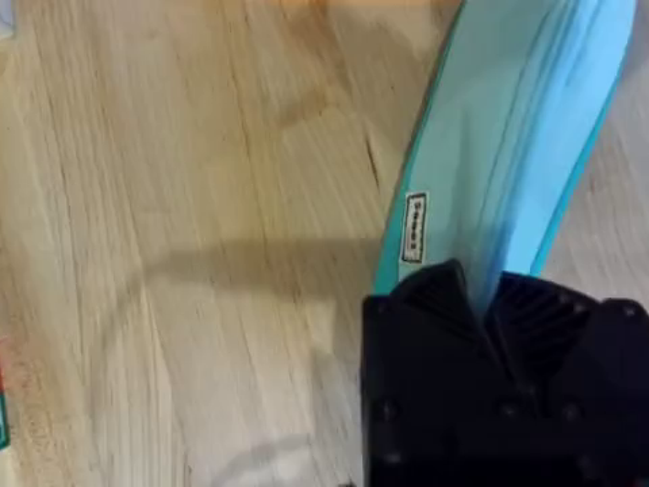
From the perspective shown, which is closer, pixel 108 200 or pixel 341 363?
pixel 341 363

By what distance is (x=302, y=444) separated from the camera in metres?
0.263

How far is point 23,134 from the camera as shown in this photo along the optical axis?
11.80 inches

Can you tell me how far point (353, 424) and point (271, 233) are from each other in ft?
0.371

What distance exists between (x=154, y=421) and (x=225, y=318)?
2.60 inches

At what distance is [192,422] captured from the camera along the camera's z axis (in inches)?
10.61

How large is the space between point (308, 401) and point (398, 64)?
196mm

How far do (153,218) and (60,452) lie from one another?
0.445 ft

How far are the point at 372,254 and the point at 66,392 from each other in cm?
18.4

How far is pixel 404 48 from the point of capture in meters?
0.285

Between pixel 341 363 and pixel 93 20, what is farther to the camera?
pixel 93 20

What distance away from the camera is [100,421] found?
0.898 feet

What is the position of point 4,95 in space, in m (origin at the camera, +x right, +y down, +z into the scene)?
(-0.188, -0.087, 0.304)

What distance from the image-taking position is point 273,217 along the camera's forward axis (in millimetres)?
280

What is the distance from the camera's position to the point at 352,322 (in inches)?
10.57

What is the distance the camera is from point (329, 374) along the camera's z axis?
0.266 meters

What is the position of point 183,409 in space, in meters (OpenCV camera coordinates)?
(-0.076, 0.090, 0.271)

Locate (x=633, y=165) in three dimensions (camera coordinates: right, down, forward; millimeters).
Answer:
(172, -43, 265)

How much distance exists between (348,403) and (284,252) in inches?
3.52

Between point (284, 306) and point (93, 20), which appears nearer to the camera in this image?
point (284, 306)

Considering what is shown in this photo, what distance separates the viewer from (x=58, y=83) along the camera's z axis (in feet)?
0.990
